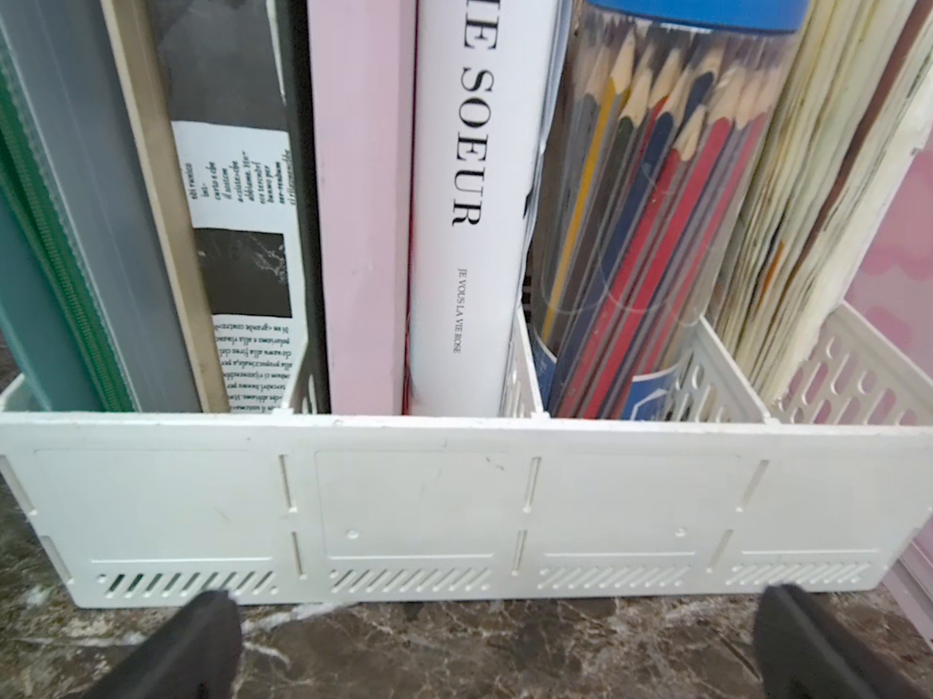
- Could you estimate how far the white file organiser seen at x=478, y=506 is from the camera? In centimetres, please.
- 18.6 cm
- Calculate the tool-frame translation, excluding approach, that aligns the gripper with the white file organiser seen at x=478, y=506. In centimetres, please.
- Left: 0.6 cm, down: 5.1 cm
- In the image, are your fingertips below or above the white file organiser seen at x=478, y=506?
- Below
